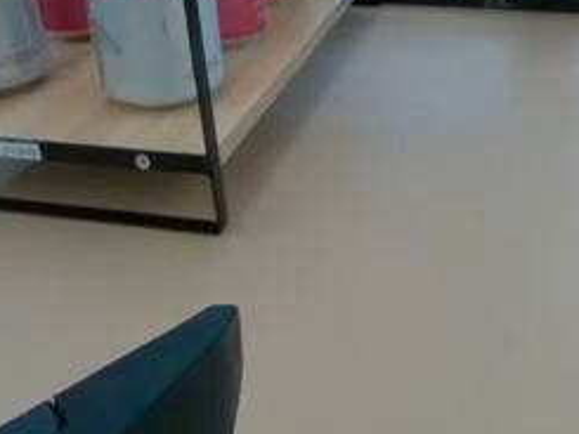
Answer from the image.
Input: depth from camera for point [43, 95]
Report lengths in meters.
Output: Approx. 0.442 metres.
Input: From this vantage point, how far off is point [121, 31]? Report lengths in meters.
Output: Approx. 0.396 metres.
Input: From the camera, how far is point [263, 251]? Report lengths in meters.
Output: Approx. 0.387 metres.
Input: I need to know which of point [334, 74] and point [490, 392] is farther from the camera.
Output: Point [334, 74].
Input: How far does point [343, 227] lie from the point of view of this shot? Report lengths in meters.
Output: Approx. 0.402 metres.
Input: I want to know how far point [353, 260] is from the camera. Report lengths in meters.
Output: Approx. 0.376 metres.
